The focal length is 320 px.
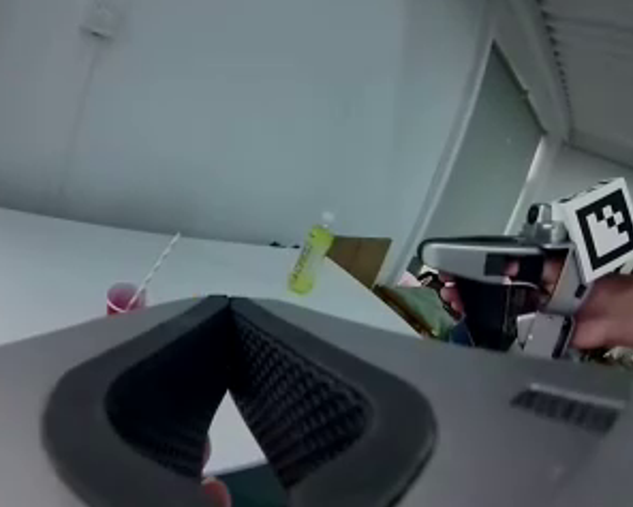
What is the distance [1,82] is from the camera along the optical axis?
41.2 centimetres

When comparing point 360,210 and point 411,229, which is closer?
point 360,210

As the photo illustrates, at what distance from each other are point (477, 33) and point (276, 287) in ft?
6.454

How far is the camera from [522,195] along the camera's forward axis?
4.979m

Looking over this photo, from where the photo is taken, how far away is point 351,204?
1.482 m

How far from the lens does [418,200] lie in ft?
6.393

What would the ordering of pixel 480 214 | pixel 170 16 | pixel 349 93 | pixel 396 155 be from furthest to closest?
pixel 480 214 → pixel 396 155 → pixel 349 93 → pixel 170 16

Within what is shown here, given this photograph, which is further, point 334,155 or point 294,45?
point 334,155

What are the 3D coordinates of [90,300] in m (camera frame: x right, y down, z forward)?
(-0.376, 0.105, 0.486)

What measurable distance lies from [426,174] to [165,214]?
4.960ft

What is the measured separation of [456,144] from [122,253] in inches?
76.33

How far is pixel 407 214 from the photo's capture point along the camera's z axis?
1.929 meters

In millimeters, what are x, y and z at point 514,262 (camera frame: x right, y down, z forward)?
(171, 15, 282)

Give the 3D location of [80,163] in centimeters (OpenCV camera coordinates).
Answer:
(-58.2, -19.5, 64.0)

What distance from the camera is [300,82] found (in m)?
0.956

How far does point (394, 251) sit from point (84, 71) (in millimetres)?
1850

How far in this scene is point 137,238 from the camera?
719 millimetres

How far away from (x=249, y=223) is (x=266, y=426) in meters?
1.053

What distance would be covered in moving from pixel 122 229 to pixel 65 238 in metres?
0.161

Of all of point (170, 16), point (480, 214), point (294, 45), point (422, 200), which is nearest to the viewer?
point (170, 16)

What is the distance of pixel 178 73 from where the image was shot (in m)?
0.682

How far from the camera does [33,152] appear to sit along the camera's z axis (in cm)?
54.7

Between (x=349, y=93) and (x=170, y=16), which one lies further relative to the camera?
(x=349, y=93)
